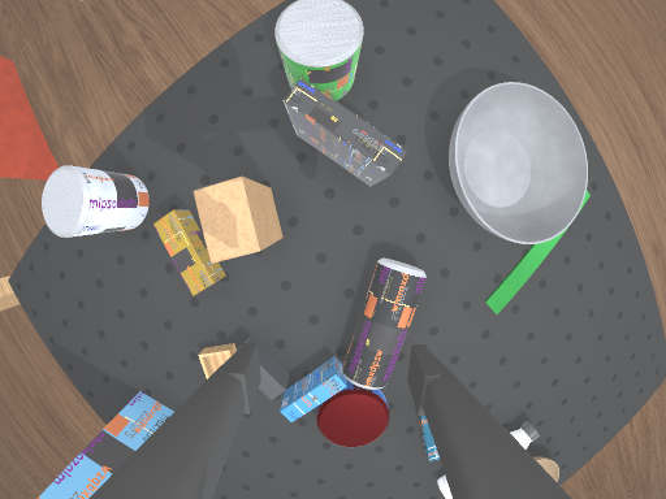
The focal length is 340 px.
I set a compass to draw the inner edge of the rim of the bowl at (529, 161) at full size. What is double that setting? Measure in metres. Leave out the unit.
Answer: 0.160
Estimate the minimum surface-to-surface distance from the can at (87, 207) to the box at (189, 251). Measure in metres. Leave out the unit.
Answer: 0.032
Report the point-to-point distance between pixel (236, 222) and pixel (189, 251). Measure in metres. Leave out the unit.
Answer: 0.117
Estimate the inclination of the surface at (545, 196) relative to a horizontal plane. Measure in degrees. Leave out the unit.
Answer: 51
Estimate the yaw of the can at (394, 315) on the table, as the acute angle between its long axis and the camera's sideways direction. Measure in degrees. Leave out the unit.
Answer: 73
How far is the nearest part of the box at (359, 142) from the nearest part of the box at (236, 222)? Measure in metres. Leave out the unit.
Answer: 0.063
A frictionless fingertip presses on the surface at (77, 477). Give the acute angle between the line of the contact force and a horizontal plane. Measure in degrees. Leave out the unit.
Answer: 0
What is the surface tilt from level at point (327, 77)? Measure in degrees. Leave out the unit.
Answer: 90
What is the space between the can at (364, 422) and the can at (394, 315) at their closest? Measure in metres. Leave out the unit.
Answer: 0.011
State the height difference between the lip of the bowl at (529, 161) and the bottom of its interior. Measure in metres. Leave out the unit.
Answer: 0.066
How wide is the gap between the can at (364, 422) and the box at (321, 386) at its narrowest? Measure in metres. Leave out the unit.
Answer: 0.006
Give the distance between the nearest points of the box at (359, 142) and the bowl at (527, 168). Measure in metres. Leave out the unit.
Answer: 0.057
